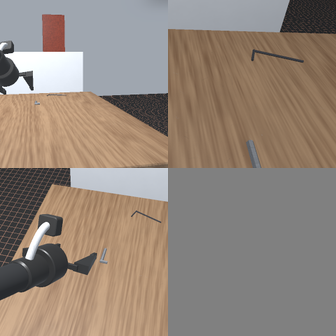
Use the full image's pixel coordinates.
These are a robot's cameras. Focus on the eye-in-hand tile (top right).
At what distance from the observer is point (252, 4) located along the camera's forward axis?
2.195 ft

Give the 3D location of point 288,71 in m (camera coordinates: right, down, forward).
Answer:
(0.054, -0.018, 0.357)

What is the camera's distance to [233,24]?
694mm

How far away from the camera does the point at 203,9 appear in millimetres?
632

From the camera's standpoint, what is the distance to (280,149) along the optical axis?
24.5 cm

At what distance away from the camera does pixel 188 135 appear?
23.1 centimetres

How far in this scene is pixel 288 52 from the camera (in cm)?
40.3

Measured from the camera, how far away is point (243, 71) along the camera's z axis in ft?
1.09

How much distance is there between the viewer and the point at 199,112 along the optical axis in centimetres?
25.8

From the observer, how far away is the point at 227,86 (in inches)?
11.87
